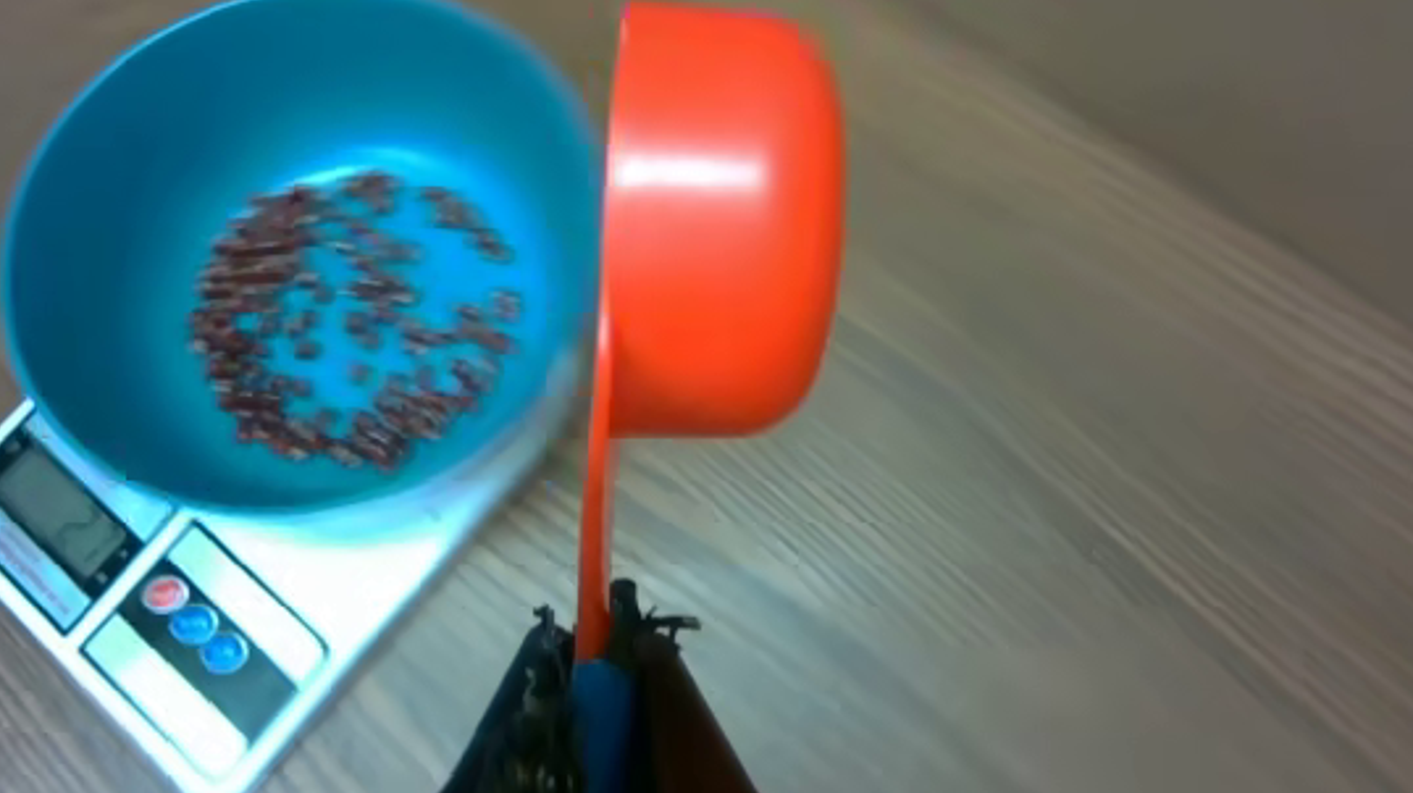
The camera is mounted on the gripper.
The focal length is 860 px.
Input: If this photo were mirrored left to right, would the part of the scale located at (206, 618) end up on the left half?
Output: No.
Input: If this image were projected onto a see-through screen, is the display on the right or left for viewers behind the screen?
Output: Right.
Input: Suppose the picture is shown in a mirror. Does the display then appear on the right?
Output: Yes.
